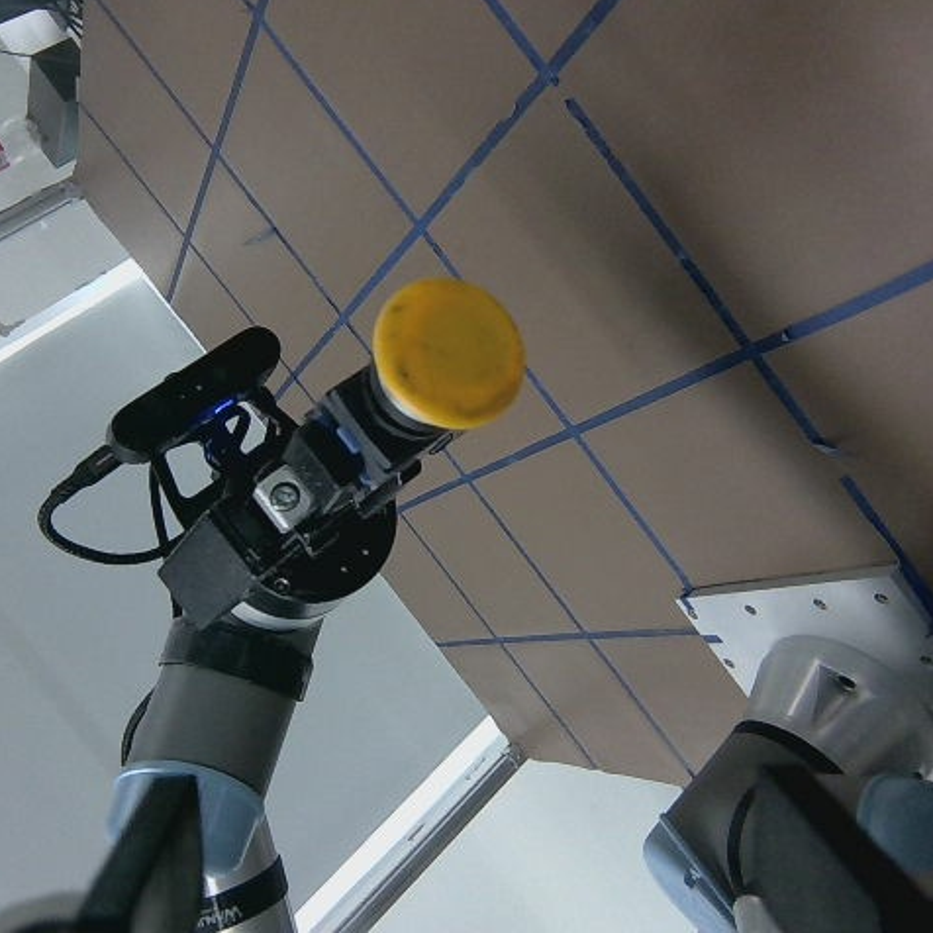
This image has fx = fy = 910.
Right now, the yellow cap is 109 millimetres from the gripper tips.
